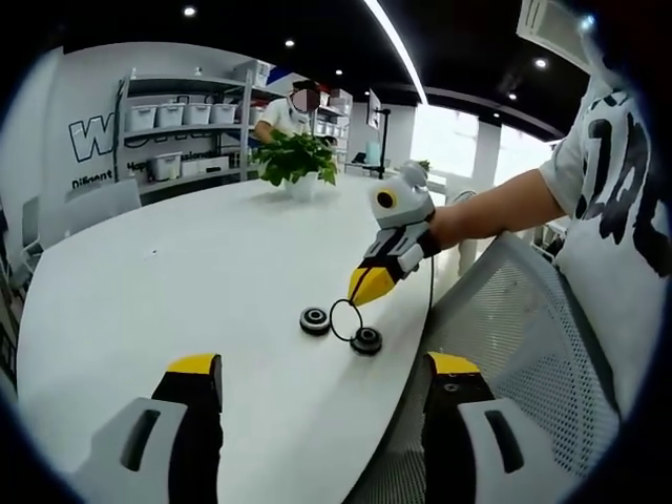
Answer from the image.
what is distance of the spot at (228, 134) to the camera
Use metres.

2.51 meters

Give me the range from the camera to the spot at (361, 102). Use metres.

4.88 meters

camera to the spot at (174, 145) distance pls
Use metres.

1.96 meters

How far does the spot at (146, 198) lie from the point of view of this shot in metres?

1.86 meters

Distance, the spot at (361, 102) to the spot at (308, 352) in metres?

6.29 meters

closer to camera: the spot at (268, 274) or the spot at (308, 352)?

The spot at (308, 352)

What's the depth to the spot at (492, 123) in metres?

3.53 meters

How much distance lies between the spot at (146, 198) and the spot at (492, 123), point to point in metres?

6.68 meters

